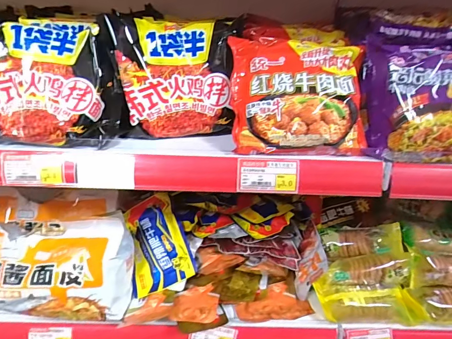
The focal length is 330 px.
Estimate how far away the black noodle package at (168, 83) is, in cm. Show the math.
Edge pixels: (104, 20), (232, 20)
Real span ≈ 16.6 cm
Span in the image = 232 − 104 = 128 px
Depth = focal length × real span ÷ span in the image = 330 × 16.6 ÷ 128 = 42.8 cm
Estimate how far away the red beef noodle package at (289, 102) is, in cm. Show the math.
Edge pixels: (230, 97), (360, 96)
Real span ≈ 16.1 cm
Span in the image = √((360 − 230)² + (97 − 96)²) = 130 px
Depth = focal length × real span ÷ span in the image = 330 × 16.1 ÷ 130 = 40.9 cm
